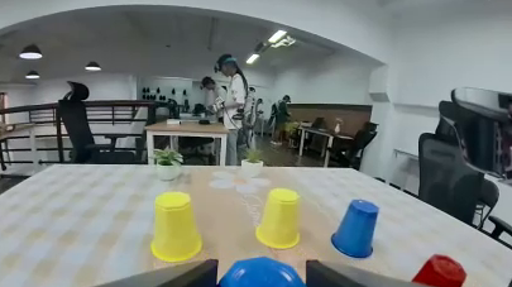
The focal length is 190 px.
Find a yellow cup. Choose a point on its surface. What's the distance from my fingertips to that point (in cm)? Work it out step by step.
Where the fingertips would meet: pixel (273, 259), depth ≈ 11.0 cm
Yellow cup: pixel (176, 238), depth ≈ 22.7 cm
Ahead = object depth − fingertip depth = 22.7 − 11.0 = 11.7 cm
Right of the fingertips ≈ -11.6 cm
Down from the fingertips ≈ 3.3 cm
Distance = √(ahead² + right² + down²) = √(11.7² + (-11.6)² + 3.3²) = 16.8 cm
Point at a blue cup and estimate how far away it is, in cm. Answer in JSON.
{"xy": [353, 235], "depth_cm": 27.0}
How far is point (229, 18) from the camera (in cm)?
201.7
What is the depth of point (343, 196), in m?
0.517
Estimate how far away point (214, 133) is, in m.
1.768
